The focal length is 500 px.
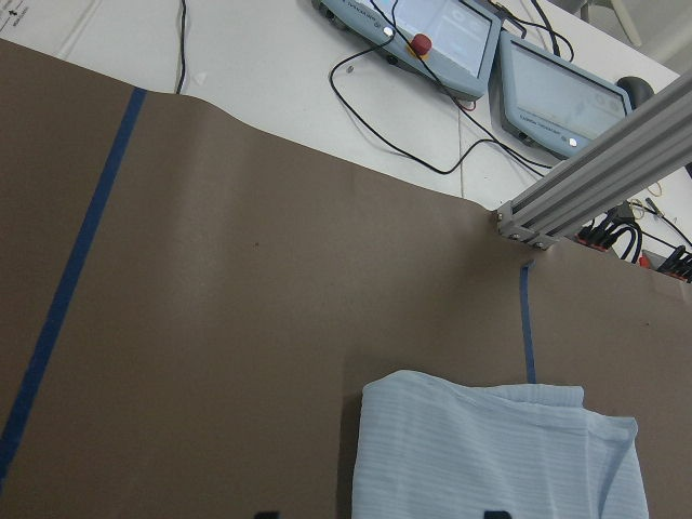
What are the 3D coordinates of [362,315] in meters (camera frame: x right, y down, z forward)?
(0.014, 0.045, 0.425)

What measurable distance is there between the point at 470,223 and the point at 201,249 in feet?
0.916

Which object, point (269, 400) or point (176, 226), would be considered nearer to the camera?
point (269, 400)

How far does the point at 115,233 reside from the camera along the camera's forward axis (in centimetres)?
36.3

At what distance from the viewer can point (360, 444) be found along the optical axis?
0.373 metres

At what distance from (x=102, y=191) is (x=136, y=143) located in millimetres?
53

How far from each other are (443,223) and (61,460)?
375 mm

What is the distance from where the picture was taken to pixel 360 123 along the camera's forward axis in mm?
668

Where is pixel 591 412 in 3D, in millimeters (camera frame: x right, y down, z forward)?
(232, 142, 475)

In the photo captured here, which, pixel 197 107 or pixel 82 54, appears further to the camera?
pixel 82 54

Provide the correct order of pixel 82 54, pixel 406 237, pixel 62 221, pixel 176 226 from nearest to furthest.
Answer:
pixel 62 221, pixel 176 226, pixel 406 237, pixel 82 54

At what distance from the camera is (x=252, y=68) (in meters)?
0.628

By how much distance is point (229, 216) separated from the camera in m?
0.408

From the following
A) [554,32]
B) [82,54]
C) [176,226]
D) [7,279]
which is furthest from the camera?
[554,32]

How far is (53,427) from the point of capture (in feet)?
0.982

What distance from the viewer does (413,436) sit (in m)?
0.393

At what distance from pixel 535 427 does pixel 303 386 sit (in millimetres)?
218

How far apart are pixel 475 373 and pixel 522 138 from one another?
0.486 m

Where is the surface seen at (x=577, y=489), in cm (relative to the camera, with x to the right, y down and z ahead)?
(20.3, 19.9, 44.0)

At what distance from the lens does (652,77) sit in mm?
1117

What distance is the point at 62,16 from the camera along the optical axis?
54.1 cm

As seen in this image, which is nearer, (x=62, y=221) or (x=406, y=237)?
(x=62, y=221)

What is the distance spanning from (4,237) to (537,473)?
17.60 inches
